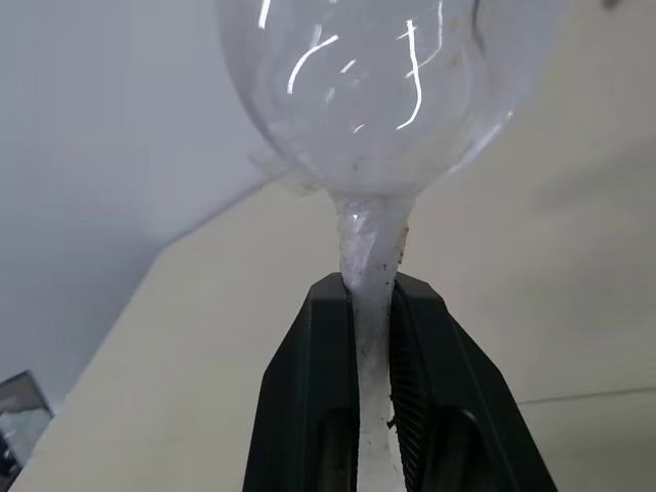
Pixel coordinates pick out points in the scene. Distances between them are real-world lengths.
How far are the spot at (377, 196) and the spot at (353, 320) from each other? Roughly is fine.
~2cm
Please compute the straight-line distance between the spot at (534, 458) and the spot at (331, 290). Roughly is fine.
~4cm
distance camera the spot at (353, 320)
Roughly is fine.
~7cm
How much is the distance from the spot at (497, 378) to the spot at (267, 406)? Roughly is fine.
~4cm
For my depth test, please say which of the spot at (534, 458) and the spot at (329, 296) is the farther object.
the spot at (329, 296)
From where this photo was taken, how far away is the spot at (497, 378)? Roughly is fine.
~6cm
